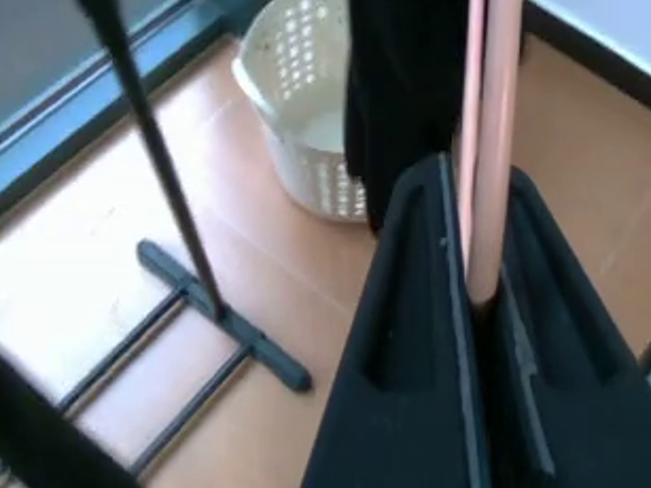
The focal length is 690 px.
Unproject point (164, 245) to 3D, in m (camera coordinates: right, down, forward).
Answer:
(-0.278, -0.001, 1.254)

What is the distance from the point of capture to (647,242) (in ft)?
4.194

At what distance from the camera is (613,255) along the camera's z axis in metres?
1.267

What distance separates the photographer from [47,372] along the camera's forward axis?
3.826 feet

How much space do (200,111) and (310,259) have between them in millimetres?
392

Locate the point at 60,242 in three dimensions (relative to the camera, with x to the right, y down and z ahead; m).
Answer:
(-0.454, -0.005, 1.257)

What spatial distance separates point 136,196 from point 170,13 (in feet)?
1.297

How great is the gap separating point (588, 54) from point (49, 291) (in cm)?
115.5

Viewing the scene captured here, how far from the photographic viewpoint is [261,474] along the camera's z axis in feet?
3.638

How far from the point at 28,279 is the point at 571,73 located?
1145 mm

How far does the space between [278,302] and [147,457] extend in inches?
12.47

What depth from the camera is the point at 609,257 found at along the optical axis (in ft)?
4.152

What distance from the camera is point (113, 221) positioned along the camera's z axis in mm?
1276

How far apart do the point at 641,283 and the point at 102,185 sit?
1013 millimetres

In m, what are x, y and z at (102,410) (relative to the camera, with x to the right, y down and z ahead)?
(-0.346, 0.260, 1.148)

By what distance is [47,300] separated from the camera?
1.212 metres

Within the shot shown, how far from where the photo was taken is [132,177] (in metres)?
1.314

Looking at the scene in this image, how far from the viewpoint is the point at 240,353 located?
3.858ft
